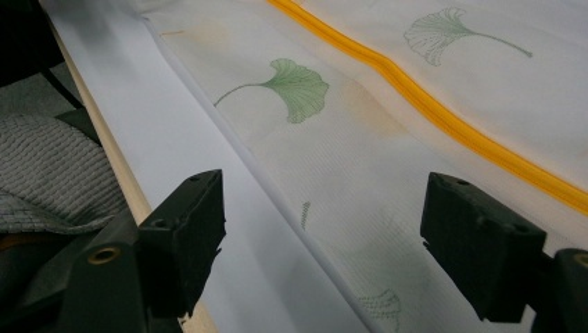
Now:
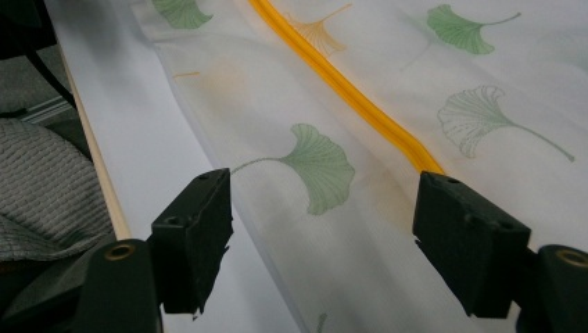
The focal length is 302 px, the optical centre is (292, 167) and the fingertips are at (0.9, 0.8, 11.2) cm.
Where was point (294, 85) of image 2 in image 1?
[271, 30]
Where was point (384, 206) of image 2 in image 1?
[358, 109]
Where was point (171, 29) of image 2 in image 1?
[156, 1]
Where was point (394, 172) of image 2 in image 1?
[366, 84]
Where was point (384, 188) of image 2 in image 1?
[357, 95]
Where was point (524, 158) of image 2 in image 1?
[486, 60]
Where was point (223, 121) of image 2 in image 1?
[208, 64]
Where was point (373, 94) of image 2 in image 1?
[343, 27]
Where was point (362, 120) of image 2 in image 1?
[335, 49]
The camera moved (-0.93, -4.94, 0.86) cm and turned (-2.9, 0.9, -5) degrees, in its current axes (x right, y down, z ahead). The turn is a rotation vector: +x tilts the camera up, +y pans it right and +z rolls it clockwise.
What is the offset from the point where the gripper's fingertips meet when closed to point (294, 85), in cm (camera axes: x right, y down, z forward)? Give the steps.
In image 1: (271, 30)
Lens distortion: small
Corrected for the turn = (271, 30) rotated by (2.9, -0.9, 5) degrees = (279, 9)
Shift in y = 9 - 85 = -76 px
Pixels from centre = 9 - 167 = -158 px
Depth = (focal length × move down - pixels from centre × move ahead) / shift = (302 × (-4.94) - (-158) × 0.86) / (-76) = (-1491.88 - (-135.88)) / (-76) = -1356 / (-76) = 17.8 cm
Right of the camera = (x - centre x) × depth / focal length = (294 - 292) × 17.8 / 302 = 0.1 cm
Down from the camera = (y - centre y) × depth / focal length = (85 - 167) × 17.8 / 302 = -4.8 cm
From the fingertips = (right, down, depth) - fingertips = (0.1, -4.8, 17.8) - (0.9, 0.8, 11.2) = (-0.8, -5.6, 6.6) cm
Between the fingers? no
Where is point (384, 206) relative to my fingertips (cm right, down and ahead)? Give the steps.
In image 1: (358, 109)
Lens distortion: small
Corrected for the turn = (358, 109) rotated by (2.9, -0.9, 5) degrees = (359, 99)
Shift in y = 99 - 206 = -107 px
Pixels from centre = 99 - 167 = -68 px
Depth = (focal length × move down - pixels from centre × move ahead) / shift = (302 × (-4.94) - (-68) × 0.86) / (-107) = (-1491.88 - (-58.48)) / (-107) = -1433.4 / (-107) = 13.4 cm
Right of the camera = (x - centre x) × depth / focal length = (384 - 292) × 13.4 / 302 = 4.1 cm
Down from the camera = (y - centre y) × depth / focal length = (206 - 167) × 13.4 / 302 = 1.7 cm
From the fingertips = (right, down, depth) - fingertips = (4.1, 1.7, 13.4) - (0.9, 0.8, 11.2) = (3.2, 0.9, 2.2) cm
Between the fingers? no
